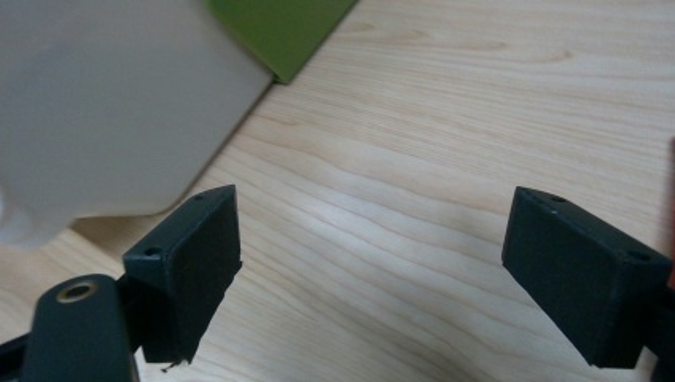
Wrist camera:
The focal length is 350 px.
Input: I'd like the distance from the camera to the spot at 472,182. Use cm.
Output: It's 15.3 centimetres away.
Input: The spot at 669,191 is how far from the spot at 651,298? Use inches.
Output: Best guess: 4.1 inches.
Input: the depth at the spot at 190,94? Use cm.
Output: Roughly 16.1 centimetres.
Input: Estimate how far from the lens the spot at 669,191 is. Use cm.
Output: Depth: 13.6 centimetres.
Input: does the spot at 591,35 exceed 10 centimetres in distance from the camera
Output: yes
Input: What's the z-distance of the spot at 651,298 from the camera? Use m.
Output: About 0.063 metres from the camera.
